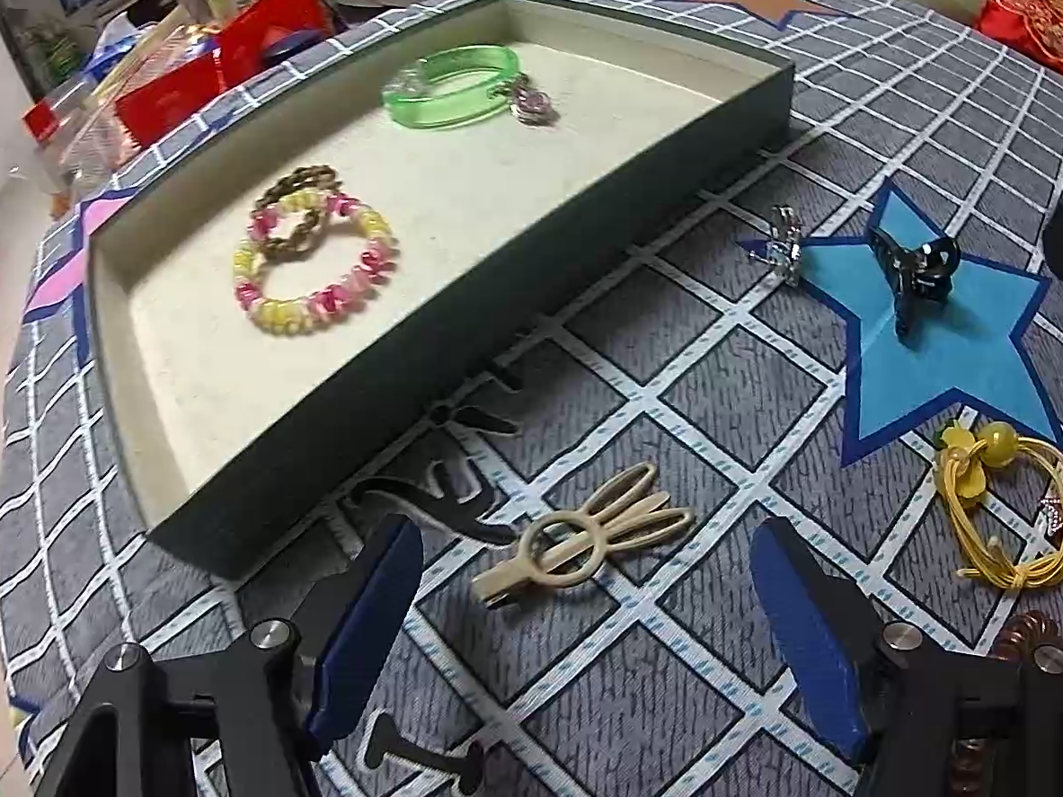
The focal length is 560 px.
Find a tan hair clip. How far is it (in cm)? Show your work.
Location: (620, 518)
Endpoints: (474, 590), (669, 494)
Size in pixels = √((669 − 474)² + (590 − 494)²) = 217 px
Physical size ≈ 5.4 cm
Distance from the camera = focal length × physical size ÷ size in pixels = 560 × 5.4 ÷ 217 = 13.9 cm
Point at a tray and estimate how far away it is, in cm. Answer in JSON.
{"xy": [235, 426], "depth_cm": 15.9}
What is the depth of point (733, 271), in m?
0.179
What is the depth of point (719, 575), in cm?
12.4
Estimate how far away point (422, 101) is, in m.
0.241
